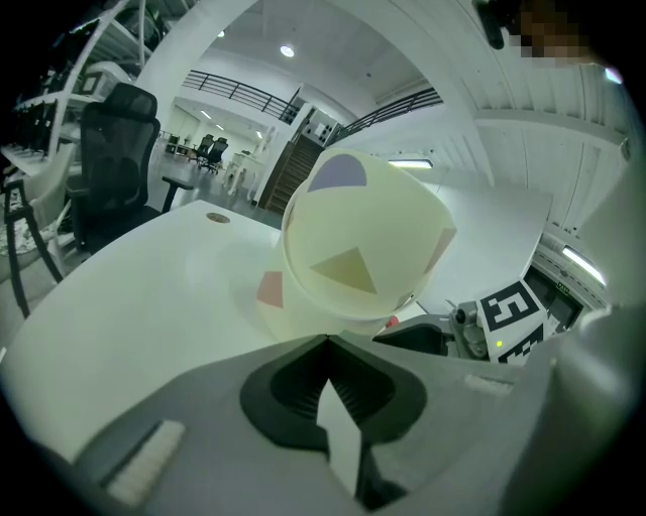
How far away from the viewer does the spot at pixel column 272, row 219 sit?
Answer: 2265 mm or so.
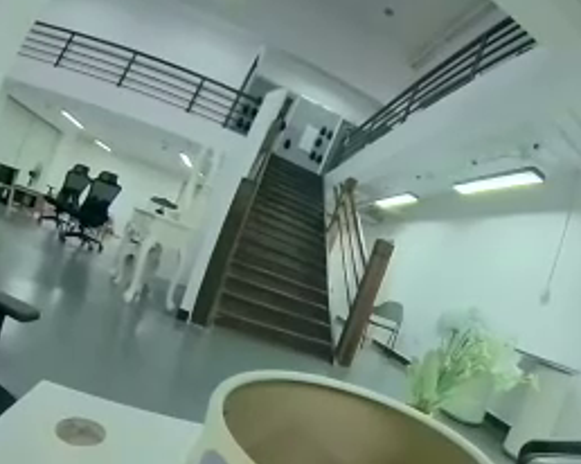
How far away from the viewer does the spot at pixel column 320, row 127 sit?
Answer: 6123 mm or so.
